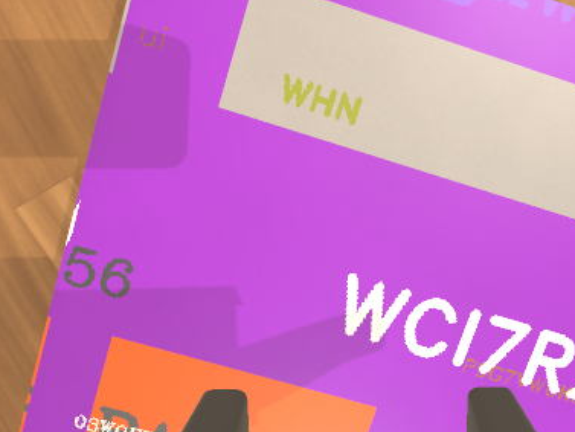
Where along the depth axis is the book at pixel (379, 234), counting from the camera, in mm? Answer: approximately 144 millimeters
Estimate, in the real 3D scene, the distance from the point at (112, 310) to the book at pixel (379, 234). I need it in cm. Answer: approximately 6.2 centimeters
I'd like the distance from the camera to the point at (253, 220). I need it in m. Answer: approximately 0.145 meters
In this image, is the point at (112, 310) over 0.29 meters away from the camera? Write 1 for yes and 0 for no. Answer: 0
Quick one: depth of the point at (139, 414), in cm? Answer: approximately 15.8 centimeters
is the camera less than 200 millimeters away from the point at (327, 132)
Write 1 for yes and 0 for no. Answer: 1
